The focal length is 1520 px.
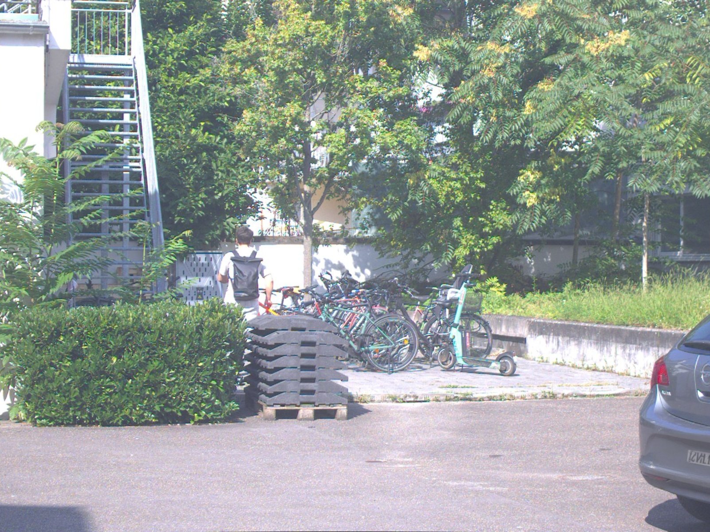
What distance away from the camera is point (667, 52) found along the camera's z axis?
71.0 ft

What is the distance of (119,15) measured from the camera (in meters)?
27.1

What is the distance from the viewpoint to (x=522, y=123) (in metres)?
22.8

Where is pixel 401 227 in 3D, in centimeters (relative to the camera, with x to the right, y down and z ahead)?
(86, -71, 2836)

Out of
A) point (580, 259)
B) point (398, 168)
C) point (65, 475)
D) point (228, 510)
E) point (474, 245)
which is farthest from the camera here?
point (580, 259)

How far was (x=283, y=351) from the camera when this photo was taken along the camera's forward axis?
14471 mm

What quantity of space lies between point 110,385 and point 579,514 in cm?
548

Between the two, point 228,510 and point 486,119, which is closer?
point 228,510

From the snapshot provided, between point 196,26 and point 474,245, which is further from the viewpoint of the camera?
point 196,26

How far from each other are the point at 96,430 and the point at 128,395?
1.73ft

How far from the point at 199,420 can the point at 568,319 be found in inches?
319

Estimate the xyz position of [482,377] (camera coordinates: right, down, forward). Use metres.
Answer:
(1.54, 1.34, 18.39)

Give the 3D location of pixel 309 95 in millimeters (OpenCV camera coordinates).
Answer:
(-695, -2595, 23254)

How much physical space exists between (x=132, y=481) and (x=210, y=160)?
16675mm

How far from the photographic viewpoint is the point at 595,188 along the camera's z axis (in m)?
24.9

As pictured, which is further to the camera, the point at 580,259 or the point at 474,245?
the point at 580,259

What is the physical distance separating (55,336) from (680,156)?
396 inches

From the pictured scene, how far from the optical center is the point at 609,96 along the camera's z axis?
2024 cm

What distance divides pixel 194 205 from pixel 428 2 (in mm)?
5445

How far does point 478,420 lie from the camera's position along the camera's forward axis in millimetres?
14783

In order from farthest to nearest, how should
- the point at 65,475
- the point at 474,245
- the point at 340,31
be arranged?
1. the point at 474,245
2. the point at 340,31
3. the point at 65,475

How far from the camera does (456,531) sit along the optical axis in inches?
342

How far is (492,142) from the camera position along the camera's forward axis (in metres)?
22.8
